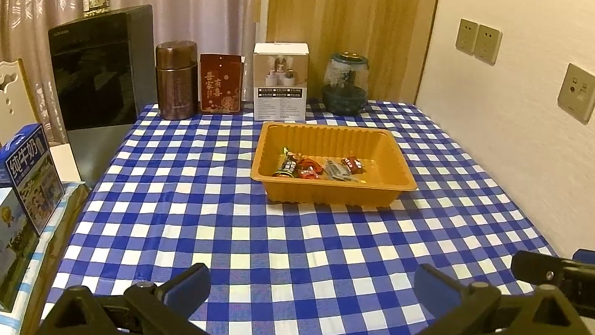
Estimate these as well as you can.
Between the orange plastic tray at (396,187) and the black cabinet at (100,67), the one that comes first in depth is the orange plastic tray.
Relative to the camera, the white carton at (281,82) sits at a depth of 734 mm.
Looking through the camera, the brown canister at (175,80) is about 691 mm away.
